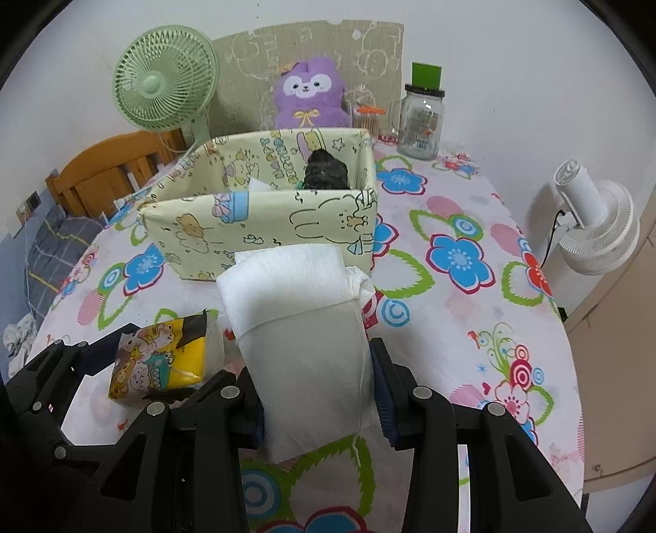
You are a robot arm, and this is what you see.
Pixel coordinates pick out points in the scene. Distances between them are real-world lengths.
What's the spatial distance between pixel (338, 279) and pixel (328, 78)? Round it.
The distance from pixel (338, 279) to pixel (328, 78) is 18 in.
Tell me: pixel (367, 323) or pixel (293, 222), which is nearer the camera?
Of the two, pixel (367, 323) and pixel (293, 222), the one nearest the camera is pixel (293, 222).
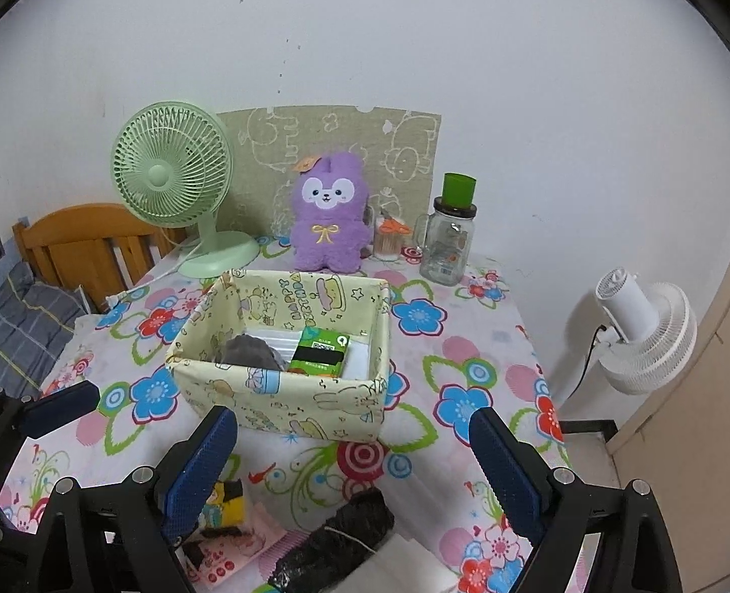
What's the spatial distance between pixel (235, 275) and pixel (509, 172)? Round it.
The distance from pixel (235, 275) to pixel (509, 172) is 21 in.
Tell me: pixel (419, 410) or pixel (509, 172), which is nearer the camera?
Of the two, pixel (419, 410) and pixel (509, 172), the one nearest the camera is pixel (419, 410).
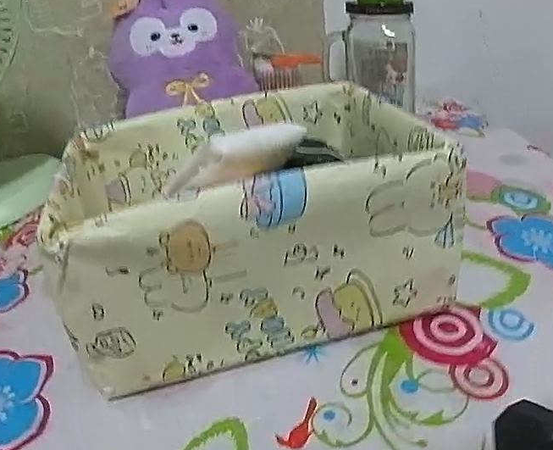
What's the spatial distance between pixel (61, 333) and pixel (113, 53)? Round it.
The distance from pixel (61, 333) to pixel (113, 53) is 14 in.
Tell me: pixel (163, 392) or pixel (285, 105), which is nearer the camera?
Of the two, pixel (163, 392) and pixel (285, 105), the one nearest the camera is pixel (163, 392).
